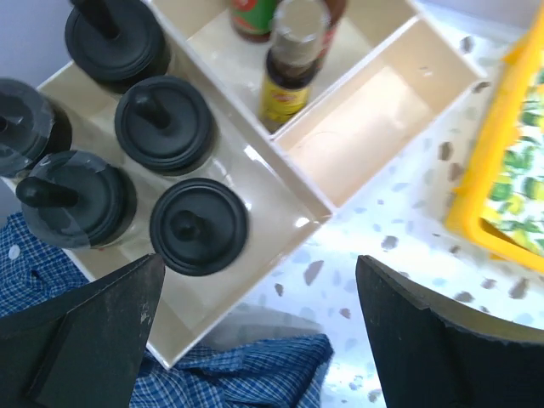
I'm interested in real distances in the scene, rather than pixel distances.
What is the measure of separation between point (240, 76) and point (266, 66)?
0.114m

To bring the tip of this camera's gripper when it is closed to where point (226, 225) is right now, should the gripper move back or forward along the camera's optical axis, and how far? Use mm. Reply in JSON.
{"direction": "forward", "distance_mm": 58}

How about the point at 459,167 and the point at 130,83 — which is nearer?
the point at 130,83

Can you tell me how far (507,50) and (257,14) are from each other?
0.889 ft

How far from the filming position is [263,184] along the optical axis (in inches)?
12.56

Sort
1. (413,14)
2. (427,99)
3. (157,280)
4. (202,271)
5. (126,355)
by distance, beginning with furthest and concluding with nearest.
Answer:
1. (427,99)
2. (413,14)
3. (202,271)
4. (157,280)
5. (126,355)

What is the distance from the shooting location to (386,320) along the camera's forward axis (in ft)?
0.355

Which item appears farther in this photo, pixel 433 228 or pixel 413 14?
pixel 433 228

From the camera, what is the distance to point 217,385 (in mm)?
262

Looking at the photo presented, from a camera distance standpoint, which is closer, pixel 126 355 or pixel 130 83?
pixel 126 355

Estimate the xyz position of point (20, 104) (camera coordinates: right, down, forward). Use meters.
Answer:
(-0.159, -0.063, 0.203)

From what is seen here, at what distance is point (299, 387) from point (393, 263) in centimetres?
14.3

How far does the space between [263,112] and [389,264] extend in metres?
0.188

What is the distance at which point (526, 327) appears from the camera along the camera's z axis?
7.2cm

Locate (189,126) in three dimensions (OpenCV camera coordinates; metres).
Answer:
(-0.056, -0.051, 0.208)

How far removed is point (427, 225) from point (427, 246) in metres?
0.020

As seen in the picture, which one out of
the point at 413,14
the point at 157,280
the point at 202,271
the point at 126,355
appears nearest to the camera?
the point at 126,355

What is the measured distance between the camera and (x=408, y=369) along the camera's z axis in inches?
3.60

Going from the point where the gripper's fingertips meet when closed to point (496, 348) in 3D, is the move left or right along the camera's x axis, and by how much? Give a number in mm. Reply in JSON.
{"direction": "right", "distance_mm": 45}

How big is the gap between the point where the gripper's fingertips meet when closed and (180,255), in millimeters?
75

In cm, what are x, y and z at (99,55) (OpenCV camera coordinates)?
(-11.2, -9.5, 20.6)

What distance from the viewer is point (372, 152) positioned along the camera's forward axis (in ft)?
1.071

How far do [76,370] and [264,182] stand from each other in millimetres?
249

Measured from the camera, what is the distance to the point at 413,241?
32.6 cm

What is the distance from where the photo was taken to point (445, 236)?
1.078 ft

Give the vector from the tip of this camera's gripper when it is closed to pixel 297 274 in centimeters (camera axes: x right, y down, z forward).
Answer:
(2.8, 4.1, 17.0)

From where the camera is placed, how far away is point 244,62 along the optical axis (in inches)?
12.84
